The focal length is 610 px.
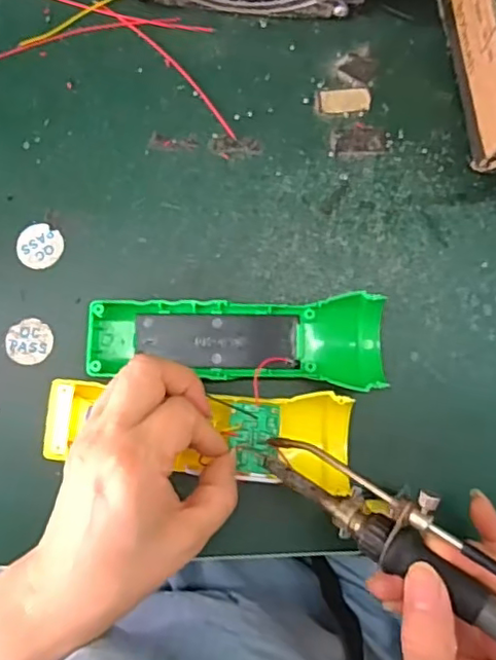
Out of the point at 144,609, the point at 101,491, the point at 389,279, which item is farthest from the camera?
the point at 389,279

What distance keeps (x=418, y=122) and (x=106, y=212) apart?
19.9cm

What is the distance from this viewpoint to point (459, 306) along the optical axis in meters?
0.368

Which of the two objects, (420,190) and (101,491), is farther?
(420,190)

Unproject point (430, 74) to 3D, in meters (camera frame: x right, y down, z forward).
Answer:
(0.114, -0.161, 0.383)

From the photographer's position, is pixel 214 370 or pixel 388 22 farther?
pixel 388 22

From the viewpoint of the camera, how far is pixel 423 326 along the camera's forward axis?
36.6 centimetres

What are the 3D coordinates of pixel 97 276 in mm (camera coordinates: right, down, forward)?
(-90, -33, 355)

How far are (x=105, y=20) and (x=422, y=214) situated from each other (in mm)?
232

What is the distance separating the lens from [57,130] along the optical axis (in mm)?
362

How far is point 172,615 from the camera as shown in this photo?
12.83 inches

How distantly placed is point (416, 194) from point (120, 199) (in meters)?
0.178

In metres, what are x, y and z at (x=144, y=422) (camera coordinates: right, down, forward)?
(-0.046, 0.040, 0.271)

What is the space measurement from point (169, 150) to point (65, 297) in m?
0.110

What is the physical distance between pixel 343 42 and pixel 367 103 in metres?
0.044

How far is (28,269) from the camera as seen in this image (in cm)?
35.2

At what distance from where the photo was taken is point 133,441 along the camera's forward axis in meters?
0.262

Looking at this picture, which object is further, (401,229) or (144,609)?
(401,229)

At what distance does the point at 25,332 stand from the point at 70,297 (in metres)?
0.033

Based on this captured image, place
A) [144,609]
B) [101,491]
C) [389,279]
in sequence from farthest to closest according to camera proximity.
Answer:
[389,279] → [144,609] → [101,491]

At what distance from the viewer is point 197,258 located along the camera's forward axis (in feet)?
1.180

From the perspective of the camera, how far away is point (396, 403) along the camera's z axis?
0.362 m

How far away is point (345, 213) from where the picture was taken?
36.9 cm
